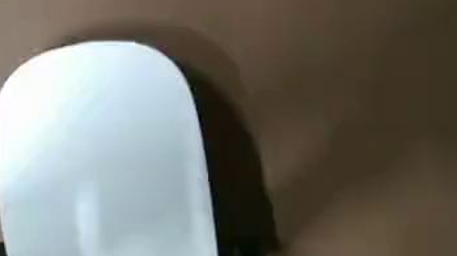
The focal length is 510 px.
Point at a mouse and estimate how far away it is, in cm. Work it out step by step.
Pixel: (101, 171)
Edges: (2, 232), (211, 202)
Apparent span = √((211 - 2)² + (232 - 202)²) = 211 px
Physical span ≈ 5.7 cm
Distance = focal length · physical span / apparent span = 510 · 5.7 / 211 = 13.8 cm
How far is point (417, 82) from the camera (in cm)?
15.2
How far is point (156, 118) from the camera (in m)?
0.134
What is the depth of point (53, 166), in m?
0.135
